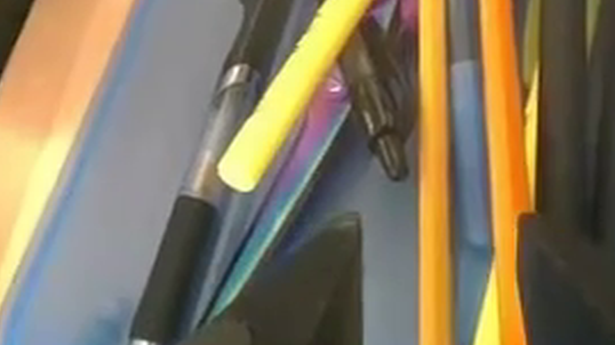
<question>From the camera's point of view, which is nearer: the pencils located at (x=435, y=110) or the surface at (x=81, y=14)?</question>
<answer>the pencils located at (x=435, y=110)</answer>
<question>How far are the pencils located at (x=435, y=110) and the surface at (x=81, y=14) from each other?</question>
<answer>around 199 millimeters</answer>
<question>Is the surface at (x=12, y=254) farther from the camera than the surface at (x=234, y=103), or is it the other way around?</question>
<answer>the surface at (x=12, y=254)</answer>
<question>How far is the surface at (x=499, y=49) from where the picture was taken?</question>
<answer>around 146 millimeters</answer>
